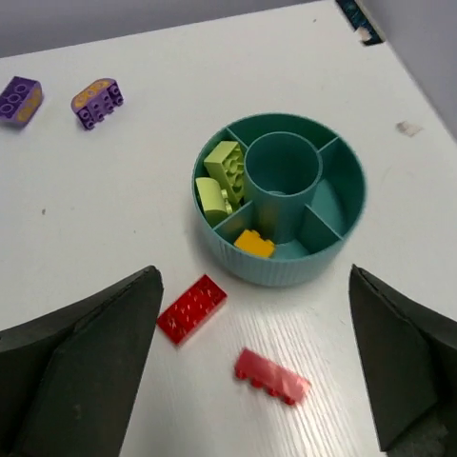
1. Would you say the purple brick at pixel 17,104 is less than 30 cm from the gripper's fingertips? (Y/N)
N.
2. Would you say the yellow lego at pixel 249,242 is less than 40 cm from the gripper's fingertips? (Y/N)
Y.
